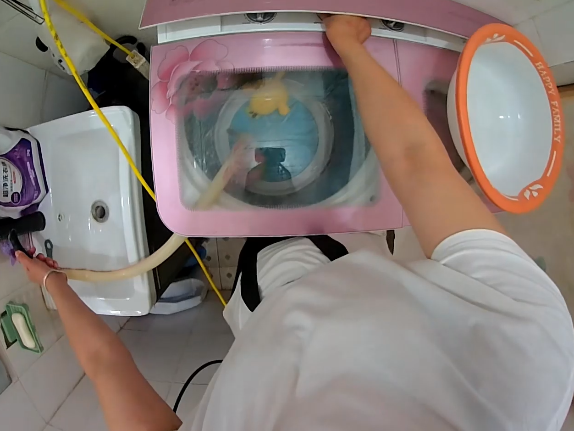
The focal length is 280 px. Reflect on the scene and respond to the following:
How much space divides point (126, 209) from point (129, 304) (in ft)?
0.739

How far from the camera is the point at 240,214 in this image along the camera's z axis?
19.92 inches

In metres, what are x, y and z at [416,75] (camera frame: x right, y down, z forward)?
(0.251, -0.265, 0.451)

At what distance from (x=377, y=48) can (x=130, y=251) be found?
2.181 feet

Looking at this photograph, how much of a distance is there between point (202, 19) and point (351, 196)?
0.445m

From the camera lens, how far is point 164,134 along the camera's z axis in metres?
0.439

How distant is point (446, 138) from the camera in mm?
489

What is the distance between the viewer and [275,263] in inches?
17.46

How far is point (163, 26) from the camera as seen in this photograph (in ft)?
1.272

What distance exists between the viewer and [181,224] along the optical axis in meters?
0.473

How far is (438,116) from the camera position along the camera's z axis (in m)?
0.486

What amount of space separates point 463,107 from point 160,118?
501mm

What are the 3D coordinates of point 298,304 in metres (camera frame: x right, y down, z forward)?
(0.012, 0.088, 0.271)

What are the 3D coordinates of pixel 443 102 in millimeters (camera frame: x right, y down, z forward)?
(327, -231, 484)

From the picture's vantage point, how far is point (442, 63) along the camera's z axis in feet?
1.490

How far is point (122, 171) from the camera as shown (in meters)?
0.529
